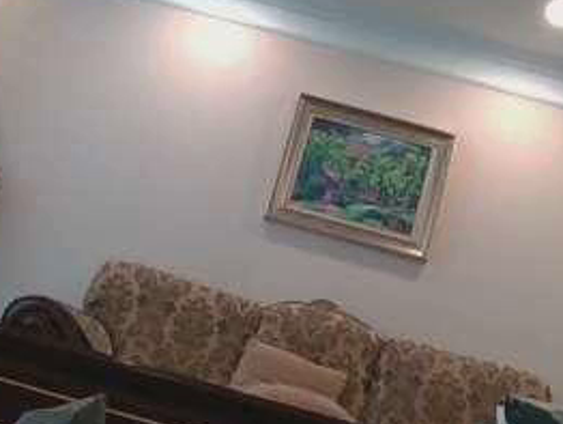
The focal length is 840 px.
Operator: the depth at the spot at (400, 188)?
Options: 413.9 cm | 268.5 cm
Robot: 413.9 cm
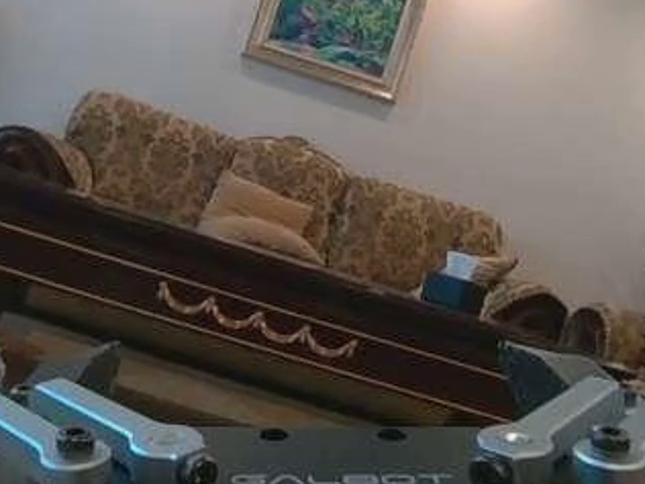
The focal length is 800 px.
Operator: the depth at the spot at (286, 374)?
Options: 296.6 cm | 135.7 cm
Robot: 296.6 cm
